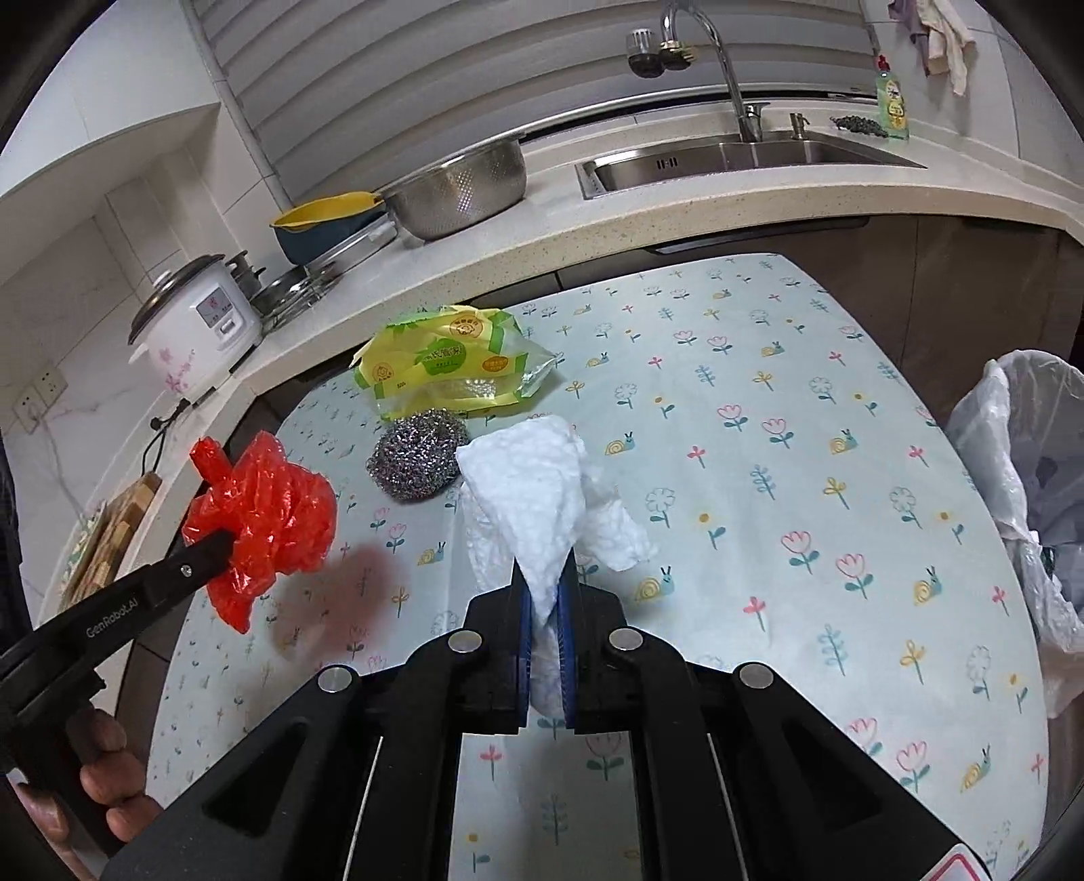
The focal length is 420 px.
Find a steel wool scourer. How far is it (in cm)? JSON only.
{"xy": [421, 461], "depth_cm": 27.7}
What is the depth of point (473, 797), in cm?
14.2
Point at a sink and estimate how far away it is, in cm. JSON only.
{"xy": [739, 160], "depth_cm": 65.4}
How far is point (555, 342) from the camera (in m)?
0.371
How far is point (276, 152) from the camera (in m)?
0.727
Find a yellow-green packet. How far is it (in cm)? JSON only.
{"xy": [448, 360], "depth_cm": 31.8}
